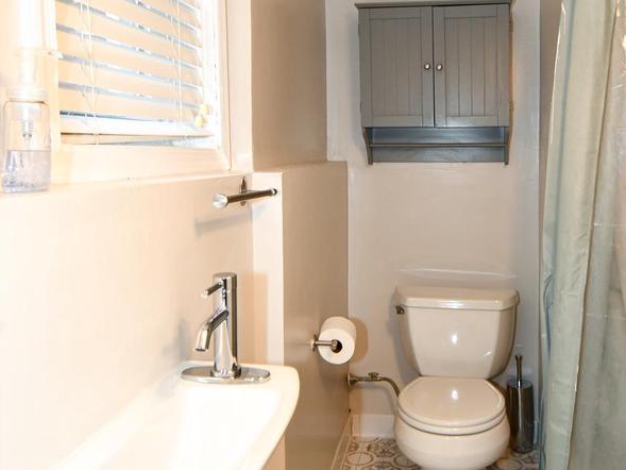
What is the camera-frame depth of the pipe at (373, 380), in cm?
245.9
